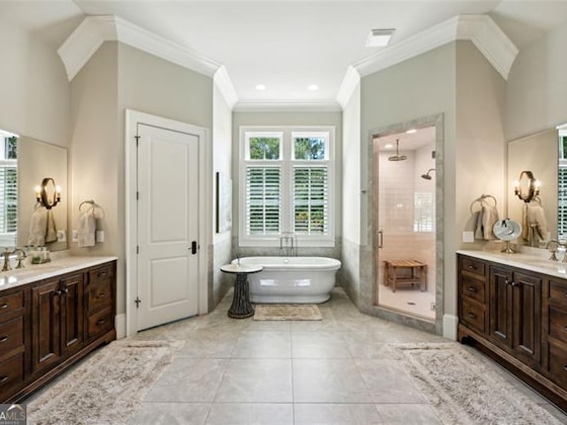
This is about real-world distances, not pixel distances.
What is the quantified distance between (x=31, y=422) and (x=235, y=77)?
4302 mm

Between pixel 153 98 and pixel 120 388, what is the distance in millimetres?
3020

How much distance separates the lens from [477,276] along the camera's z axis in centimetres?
296

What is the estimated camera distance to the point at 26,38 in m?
2.86

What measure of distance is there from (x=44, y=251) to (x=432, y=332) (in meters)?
4.18

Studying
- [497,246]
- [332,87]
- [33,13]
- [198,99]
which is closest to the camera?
[33,13]

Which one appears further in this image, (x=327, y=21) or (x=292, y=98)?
(x=292, y=98)

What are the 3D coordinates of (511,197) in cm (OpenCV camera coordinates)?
(251, -16, 322)

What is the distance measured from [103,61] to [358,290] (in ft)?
13.9

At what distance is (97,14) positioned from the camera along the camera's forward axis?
3.10 metres

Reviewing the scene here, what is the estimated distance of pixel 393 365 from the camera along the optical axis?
2.71 m

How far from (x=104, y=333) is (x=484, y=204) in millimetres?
4281

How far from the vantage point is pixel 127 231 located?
3.33 m

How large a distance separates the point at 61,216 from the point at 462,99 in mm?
4512

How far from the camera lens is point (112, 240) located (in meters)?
3.29

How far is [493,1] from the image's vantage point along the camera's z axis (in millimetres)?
2836

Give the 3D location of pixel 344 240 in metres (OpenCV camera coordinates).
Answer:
(1.08, 0.49, 5.18)

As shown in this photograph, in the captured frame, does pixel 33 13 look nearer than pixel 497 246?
Yes

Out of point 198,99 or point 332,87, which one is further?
point 332,87

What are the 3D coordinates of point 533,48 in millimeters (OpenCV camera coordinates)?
(2575, -1696, 3028)

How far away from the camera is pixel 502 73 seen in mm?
3276

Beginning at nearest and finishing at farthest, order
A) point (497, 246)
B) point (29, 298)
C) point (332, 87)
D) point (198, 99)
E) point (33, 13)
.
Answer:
point (29, 298), point (33, 13), point (497, 246), point (198, 99), point (332, 87)

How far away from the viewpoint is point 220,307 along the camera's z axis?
4369mm
